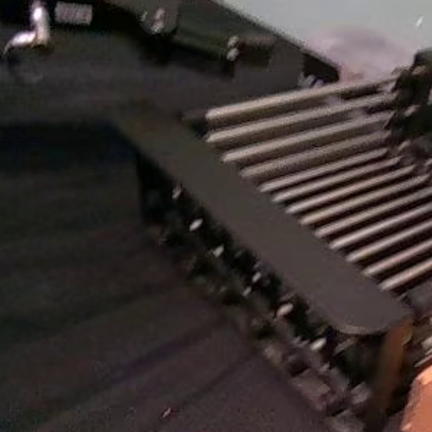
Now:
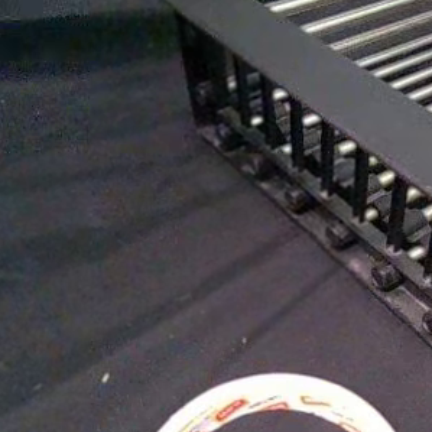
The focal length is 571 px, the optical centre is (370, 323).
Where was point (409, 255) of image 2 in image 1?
[311, 346]
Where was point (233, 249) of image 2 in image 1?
[166, 333]
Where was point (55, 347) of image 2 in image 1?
out of view
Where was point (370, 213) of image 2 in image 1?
[284, 308]
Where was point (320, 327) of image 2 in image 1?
[234, 403]
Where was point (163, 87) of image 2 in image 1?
[120, 188]
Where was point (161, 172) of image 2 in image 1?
[109, 263]
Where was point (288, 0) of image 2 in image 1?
[230, 130]
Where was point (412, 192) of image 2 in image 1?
hidden
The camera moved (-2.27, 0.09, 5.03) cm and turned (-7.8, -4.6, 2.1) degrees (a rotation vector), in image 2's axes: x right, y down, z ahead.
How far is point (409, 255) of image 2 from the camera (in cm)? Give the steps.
Same point in image 1: (311, 346)
Lens distortion: small
Without the rotation = (311, 346) rotated by (7.8, 4.6, -2.1) degrees = (356, 269)
Shift in x = 356 - 409 = -53 px
Pixels from centre = 356 - 370 = -14 px
Depth = (focal length · move right - pixels from centre · move ahead) / shift = (571 · (-2.27) - (-14) · 5.03) / (-53) = (-1296.17 - (-70.42)) / (-53) = -1225.75 / (-53) = 23.1 cm
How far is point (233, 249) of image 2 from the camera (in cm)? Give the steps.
Same point in image 1: (166, 333)
Lens distortion: small
Without the rotation = (166, 333) rotated by (7.8, 4.6, -2.1) degrees = (214, 262)
Shift in x = 214 - 233 = -19 px
Pixels from centre = 214 - 370 = -156 px
Depth = (focal length · move right - pixels from centre · move ahead) / shift = (571 · (-2.27) - (-156) · 5.03) / (-19) = (-1296.17 - (-784.68)) / (-19) = -511.49 / (-19) = 26.9 cm
